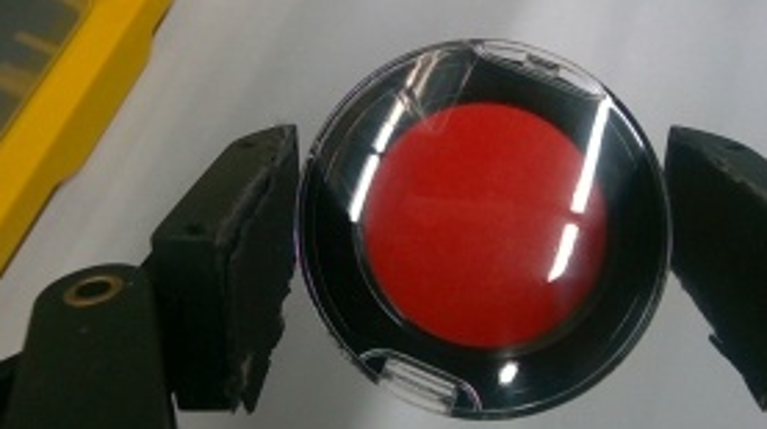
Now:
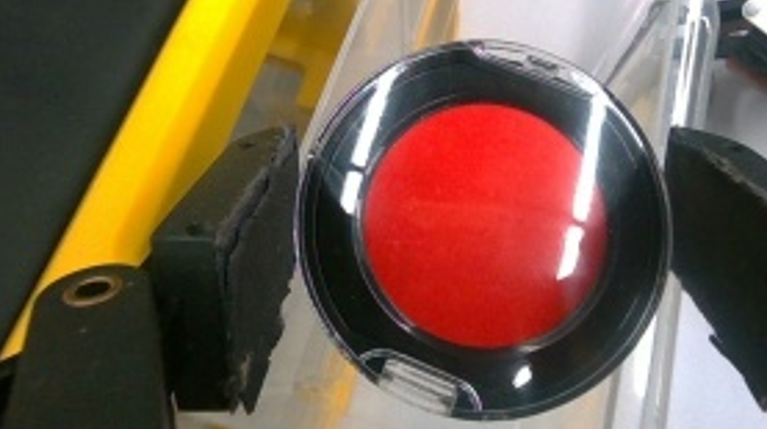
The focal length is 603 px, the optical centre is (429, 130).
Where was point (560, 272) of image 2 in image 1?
moved
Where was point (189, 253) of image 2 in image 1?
on the gripper
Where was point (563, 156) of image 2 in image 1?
moved
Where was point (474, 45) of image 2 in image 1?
moved
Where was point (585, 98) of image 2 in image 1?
moved
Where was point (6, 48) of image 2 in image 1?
out of view
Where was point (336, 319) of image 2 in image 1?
moved
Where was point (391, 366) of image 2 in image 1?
moved
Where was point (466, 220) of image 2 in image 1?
moved
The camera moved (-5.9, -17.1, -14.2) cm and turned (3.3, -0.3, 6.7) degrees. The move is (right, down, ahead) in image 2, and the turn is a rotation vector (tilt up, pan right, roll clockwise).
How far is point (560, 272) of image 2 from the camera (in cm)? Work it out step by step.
Same point in image 1: it moved, so can't triangulate
Depth by eye ~ 8.4 cm
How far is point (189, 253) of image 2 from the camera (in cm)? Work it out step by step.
Same point in image 1: it moves with the camera, so can't triangulate
Depth by eye ~ 6.4 cm
